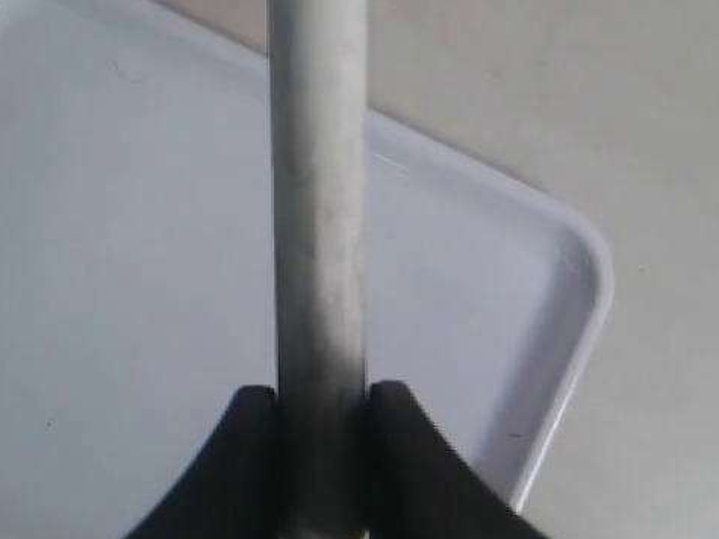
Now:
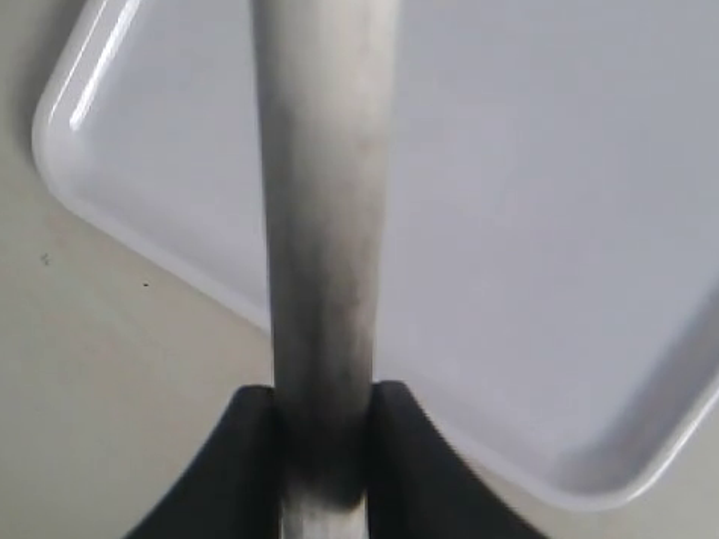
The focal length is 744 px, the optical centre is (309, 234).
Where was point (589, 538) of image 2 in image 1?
out of view
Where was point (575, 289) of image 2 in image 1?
hidden
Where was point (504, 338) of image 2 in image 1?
hidden
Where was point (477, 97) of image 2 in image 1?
[244, 303]
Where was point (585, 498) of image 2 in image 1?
out of view
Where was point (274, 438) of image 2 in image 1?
on the gripper
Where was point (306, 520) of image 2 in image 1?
moved
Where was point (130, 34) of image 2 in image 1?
out of view
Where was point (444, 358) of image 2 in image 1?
out of view
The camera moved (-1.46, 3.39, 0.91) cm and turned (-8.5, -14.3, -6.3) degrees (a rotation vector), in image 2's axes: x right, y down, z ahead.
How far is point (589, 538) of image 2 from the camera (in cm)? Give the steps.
In image 1: out of view, so can't triangulate
Depth by eye ~ 28.0 cm
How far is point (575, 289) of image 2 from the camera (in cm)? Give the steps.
In image 1: hidden, so can't triangulate
Depth by eye ~ 26.5 cm
